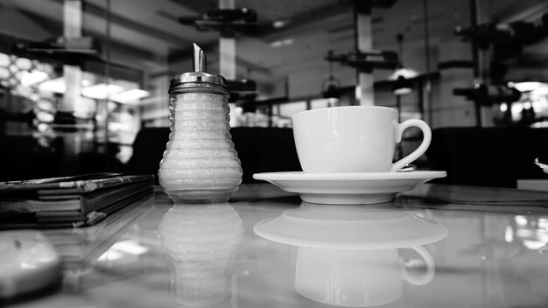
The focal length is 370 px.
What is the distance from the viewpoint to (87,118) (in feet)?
10.5

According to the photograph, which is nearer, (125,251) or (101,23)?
(125,251)

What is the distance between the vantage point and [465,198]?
521 millimetres

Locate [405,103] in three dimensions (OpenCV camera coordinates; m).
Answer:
(1.32, -0.50, 3.67)

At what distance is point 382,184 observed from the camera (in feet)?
1.31

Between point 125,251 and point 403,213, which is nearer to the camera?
point 125,251

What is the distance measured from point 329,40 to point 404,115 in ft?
3.40

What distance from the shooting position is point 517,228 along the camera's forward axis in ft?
0.93

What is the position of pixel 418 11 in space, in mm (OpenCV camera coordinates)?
(1399, -1374, 3535)

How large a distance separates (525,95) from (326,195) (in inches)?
153

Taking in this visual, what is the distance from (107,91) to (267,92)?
4.75 ft

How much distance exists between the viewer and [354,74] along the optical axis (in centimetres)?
346

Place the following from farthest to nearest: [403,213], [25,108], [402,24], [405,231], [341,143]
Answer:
[402,24], [25,108], [341,143], [403,213], [405,231]

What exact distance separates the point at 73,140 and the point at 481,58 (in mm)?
3838

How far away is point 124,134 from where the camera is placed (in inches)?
130

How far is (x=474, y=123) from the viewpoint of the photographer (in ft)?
11.6

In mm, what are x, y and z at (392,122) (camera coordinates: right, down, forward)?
(157, -42, 484)

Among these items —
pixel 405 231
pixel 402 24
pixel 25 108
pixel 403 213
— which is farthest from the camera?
pixel 402 24

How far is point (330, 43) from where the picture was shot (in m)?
3.42

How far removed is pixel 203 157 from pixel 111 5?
3.47 meters

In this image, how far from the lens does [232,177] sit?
44 centimetres

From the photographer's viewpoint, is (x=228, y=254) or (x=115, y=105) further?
(x=115, y=105)

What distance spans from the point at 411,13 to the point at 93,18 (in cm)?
294
